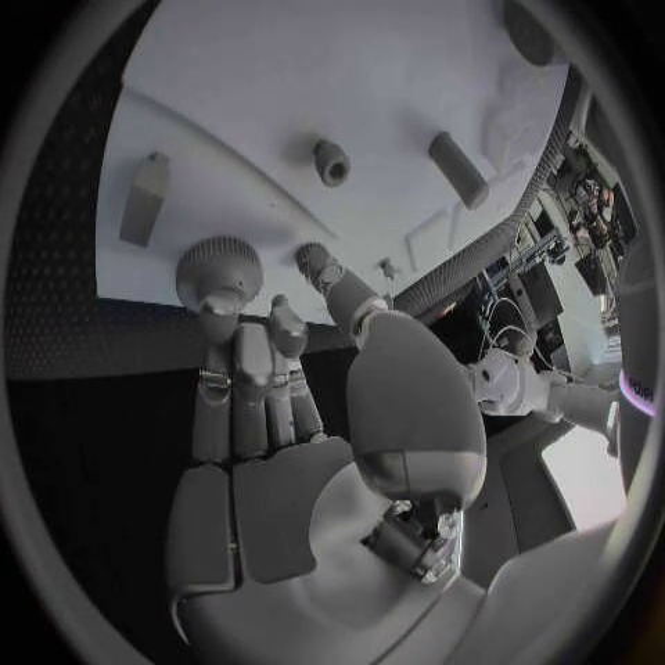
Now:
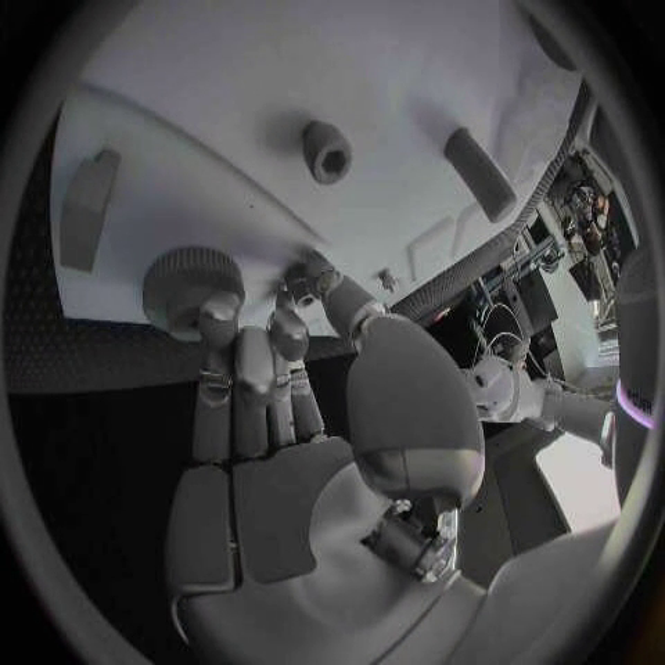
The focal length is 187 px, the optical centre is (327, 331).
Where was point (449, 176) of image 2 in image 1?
[438, 173]
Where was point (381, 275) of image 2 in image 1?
[382, 264]
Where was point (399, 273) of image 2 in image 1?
[400, 263]
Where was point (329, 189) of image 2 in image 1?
[335, 190]
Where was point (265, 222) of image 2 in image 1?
[281, 217]
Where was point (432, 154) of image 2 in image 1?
[420, 156]
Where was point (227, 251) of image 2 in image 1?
[249, 241]
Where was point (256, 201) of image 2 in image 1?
[275, 200]
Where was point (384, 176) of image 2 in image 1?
[379, 177]
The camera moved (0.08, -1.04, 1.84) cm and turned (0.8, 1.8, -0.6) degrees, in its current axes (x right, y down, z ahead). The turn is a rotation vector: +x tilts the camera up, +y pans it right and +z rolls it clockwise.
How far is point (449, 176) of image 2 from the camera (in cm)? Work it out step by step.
Match in image 1: (438, 173)
Lens distortion: too large to triangulate
Depth ≈ 8.4 cm
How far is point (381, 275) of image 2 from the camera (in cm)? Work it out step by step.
Match in image 1: (382, 264)
Lens distortion: too large to triangulate
Depth ≈ 18.8 cm
